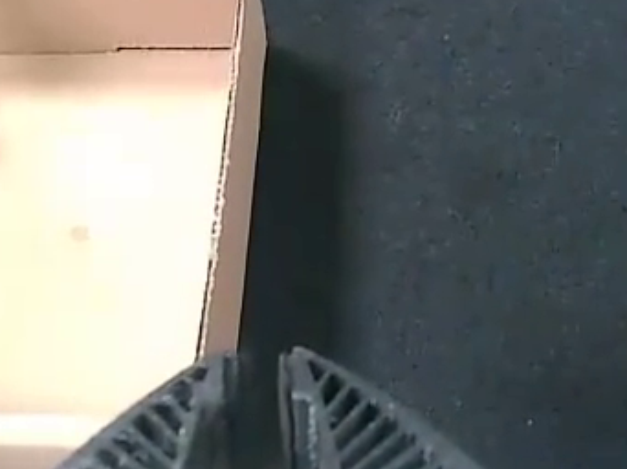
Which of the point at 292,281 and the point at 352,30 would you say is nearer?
the point at 292,281

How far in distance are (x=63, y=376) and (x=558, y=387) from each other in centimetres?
13.0

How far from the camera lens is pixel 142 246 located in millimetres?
240

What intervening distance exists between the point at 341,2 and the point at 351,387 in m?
0.19

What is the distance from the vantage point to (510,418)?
210 millimetres

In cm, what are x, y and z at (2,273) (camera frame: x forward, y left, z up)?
(24.1, 9.0, -1.1)

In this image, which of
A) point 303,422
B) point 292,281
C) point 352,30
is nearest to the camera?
point 303,422

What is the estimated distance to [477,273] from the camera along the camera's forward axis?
229mm

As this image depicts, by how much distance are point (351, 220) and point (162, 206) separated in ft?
0.18

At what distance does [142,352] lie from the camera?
0.735ft

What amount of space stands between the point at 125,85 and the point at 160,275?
0.07 meters

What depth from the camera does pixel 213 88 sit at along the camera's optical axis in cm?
26.4

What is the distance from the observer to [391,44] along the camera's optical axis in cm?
26.9

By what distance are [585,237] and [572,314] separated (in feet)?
0.08

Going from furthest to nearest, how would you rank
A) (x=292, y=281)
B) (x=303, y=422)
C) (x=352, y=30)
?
(x=352, y=30) > (x=292, y=281) > (x=303, y=422)

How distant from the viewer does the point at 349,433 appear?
0.371 ft

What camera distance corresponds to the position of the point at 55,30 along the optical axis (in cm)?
26.8

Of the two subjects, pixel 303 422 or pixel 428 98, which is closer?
pixel 303 422

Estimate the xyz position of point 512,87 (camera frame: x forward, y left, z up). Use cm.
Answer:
(25.7, -6.1, 4.5)

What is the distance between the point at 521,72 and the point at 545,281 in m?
0.07

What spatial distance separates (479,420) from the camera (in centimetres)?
21.1

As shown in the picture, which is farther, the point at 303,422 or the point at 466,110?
the point at 466,110

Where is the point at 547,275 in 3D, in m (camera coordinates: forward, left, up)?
(0.227, -0.064, -0.011)
